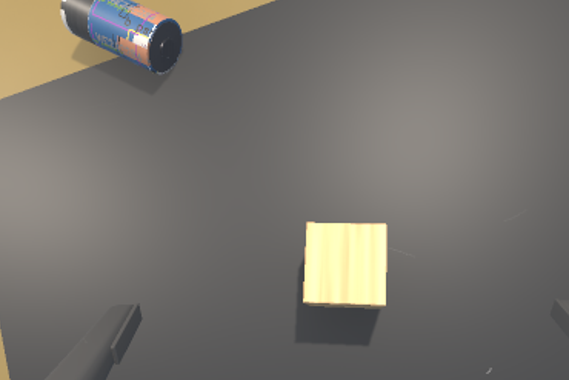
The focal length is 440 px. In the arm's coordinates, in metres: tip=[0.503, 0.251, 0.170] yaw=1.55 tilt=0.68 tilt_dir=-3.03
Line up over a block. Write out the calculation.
Block: at (345, 265)
Spot straight below the gripper: (350, 317)
Gap right in the image ~ -0.001 m
Gap up in the image ~ 0.019 m
Image right, in the arm's axes = (cos(yaw), sin(yaw)) = (cos(1.55), sin(1.55)) = (0.021, 1.000)
Image up, in the arm's axes = (-sin(yaw), cos(yaw)) = (-1.000, 0.021)
Move = gap right * image right + gap up * image up = -0.001 * (0.021, 1.000) + 0.019 * (-1.000, 0.021) = (-0.019, -0.001) m
Goal = tip + move = (0.503, 0.251) + (-0.019, -0.001) = (0.484, 0.250) m
Distance to move = sqrt((-0.019)**2 + (-0.001)**2) = 0.019 m
Lined up already (within 0.02 m)? 0.019 < 0.02, so yes
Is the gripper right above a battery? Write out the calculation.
Battery: at (122, 26)
Spot straight below the gripper: (350, 317)
Gap right in the image ~ -0.100 m
Gap up in the image ~ 0.130 m
Image right, in the arm's axes = (cos(yaw), sin(yaw)) = (cos(1.55), sin(1.55)) = (0.021, 1.000)
Image up, in the arm's axes = (-sin(yaw), cos(yaw)) = (-1.000, 0.021)
Move = gap right * image right + gap up * image up = -0.100 * (0.021, 1.000) + 0.130 * (-1.000, 0.021) = (-0.132, -0.097) m
Goal = tip + move = (0.503, 0.251) + (-0.132, -0.097) = (0.371, 0.154) m
Distance to move = sqrt((-0.132)**2 + (-0.097)**2) = 0.164 m
Lined up (within 0.02 m)? 0.164 >= 0.02, so no
